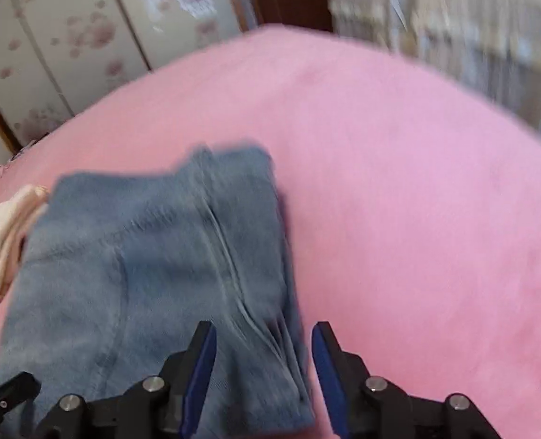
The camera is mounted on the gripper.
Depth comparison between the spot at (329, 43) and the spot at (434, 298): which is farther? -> the spot at (329, 43)
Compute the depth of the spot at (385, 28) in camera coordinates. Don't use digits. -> one hundred one centimetres
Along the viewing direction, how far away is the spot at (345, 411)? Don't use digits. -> six centimetres
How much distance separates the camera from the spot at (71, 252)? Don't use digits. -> nineteen centimetres
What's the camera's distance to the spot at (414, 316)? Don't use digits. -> fifteen centimetres
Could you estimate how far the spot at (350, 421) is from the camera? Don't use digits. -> six centimetres
